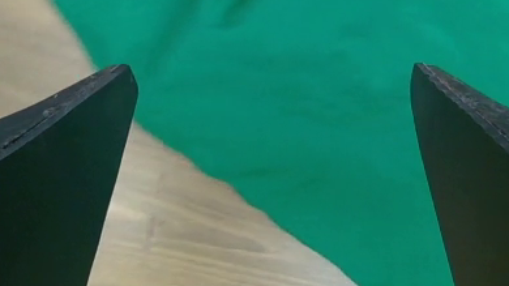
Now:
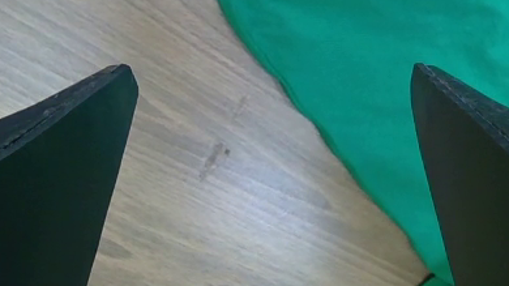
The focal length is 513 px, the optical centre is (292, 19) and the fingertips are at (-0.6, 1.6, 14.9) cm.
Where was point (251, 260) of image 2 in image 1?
out of view
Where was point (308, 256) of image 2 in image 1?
out of view
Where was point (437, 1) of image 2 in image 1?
[292, 60]
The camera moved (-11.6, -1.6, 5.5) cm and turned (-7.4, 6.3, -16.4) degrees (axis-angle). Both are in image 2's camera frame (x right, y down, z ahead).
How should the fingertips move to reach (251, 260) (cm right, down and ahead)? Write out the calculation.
In image 1: out of view, so can't triangulate
Depth ≈ 29.2 cm
Right of the camera ≈ -2.3 cm
Down from the camera ≈ 13.9 cm
From the fingertips = (right, down, depth) - fingertips = (-2.3, 13.9, 29.2) - (-0.6, 1.6, 14.9) = (-1.7, 12.3, 14.3) cm
Between the fingers? no
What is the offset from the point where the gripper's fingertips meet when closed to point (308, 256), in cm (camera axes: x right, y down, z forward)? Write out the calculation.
In image 1: out of view, so can't triangulate
Depth ≈ 30.1 cm
Right of the camera = (x - centre x) × depth / focal length = (308 - 292) × 30.1 / 513 = 0.9 cm
Down from the camera = (y - centre y) × depth / focal length = (256 - 19) × 30.1 / 513 = 13.9 cm
From the fingertips = (right, down, depth) - fingertips = (0.9, 13.9, 30.1) - (-0.6, 1.6, 14.9) = (1.5, 12.3, 15.2) cm
Between the fingers? no
